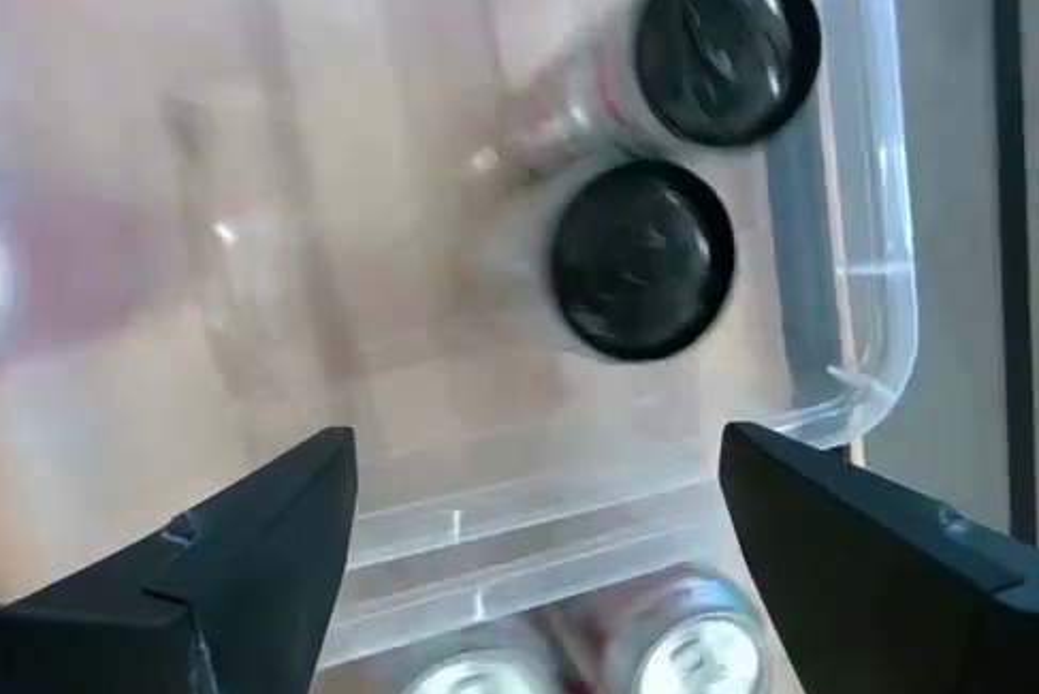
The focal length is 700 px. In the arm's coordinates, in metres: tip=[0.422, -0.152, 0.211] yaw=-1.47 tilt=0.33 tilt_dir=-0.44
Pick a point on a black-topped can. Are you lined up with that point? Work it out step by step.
Black-topped can: pixel (615, 244)
Spot straight below the gripper: (429, 348)
Gap right in the image ≈ 0.035 m
Gap up in the image ≈ 0.040 m
Image right, in the arm's axes = (cos(yaw), sin(yaw)) = (cos(-1.47), sin(-1.47)) = (0.101, -0.995)
Image up, in the arm's axes = (-sin(yaw), cos(yaw)) = (0.995, 0.101)
Move = gap right × image right + gap up × image up = 0.035 × (0.101, -0.995) + 0.040 × (0.995, 0.101) = (0.043, -0.031) m
Target = tip + move = (0.422, -0.152) + (0.043, -0.031) = (0.465, -0.183) m
Length of the move = √(0.043² + (-0.031)²) = 0.053 m
Lined up (within 0.02 m)? 0.053 ≥ 0.02, so no
